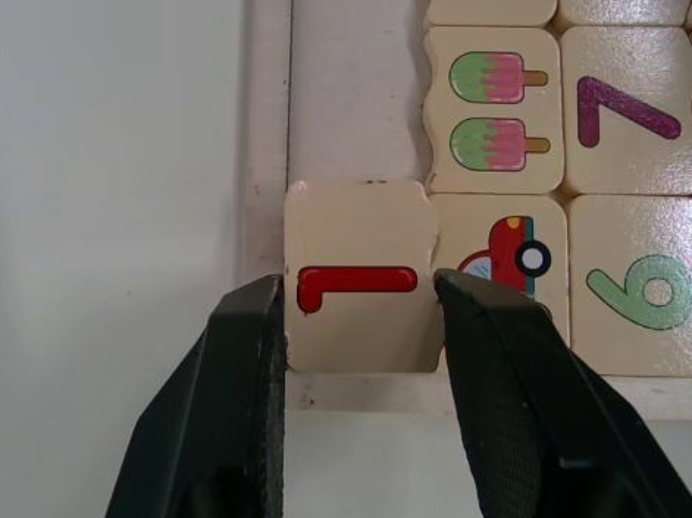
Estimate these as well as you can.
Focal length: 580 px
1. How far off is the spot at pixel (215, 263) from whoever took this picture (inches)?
about 4.6 in
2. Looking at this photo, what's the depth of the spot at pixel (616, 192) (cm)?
about 11.7 cm
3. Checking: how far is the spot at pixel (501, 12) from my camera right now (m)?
about 0.119 m
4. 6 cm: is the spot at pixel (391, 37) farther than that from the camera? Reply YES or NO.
YES
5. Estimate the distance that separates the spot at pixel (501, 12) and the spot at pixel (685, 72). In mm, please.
about 39 mm
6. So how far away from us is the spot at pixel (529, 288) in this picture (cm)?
about 11.5 cm
